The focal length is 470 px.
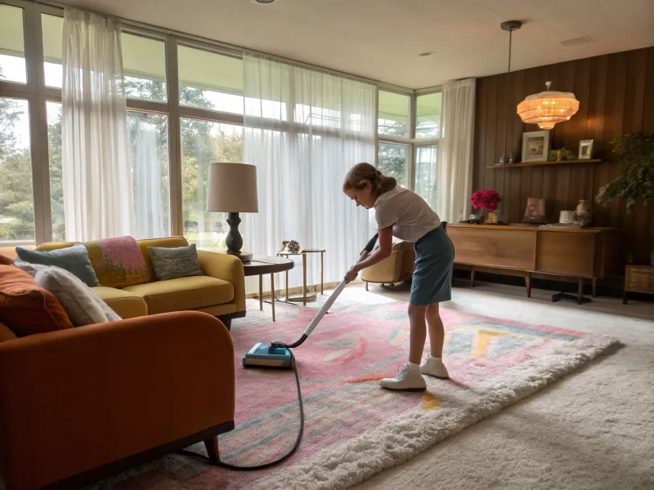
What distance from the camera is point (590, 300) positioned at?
4754 mm

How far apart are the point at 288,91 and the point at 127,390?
4.06 meters

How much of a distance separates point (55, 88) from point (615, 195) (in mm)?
4920

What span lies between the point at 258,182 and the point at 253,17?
4.93 feet

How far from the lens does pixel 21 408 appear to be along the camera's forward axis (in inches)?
49.8

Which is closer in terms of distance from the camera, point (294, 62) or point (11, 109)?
point (11, 109)

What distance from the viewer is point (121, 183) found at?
12.8 ft

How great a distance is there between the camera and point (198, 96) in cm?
448

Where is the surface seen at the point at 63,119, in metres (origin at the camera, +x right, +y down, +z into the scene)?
(-1.99, -0.95, 3.57)

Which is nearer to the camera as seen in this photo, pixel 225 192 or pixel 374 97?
pixel 225 192

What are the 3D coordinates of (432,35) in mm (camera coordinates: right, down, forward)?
(949, -1894, 4277)

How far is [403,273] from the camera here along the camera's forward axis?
5355 mm

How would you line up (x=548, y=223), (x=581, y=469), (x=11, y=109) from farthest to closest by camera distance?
(x=548, y=223) > (x=11, y=109) > (x=581, y=469)

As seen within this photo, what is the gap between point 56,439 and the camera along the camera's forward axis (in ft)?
4.40

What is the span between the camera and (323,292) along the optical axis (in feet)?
17.1

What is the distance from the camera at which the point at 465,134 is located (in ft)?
19.3

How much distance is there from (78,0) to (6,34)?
0.56m

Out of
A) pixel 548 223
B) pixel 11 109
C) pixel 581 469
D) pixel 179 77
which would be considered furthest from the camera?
pixel 548 223

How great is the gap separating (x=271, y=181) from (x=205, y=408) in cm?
337

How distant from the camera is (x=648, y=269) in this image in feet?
14.1

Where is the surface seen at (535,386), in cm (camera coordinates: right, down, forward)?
(107, 73, 243)

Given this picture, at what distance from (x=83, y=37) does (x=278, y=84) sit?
1845 millimetres

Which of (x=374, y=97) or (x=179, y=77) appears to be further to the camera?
(x=374, y=97)
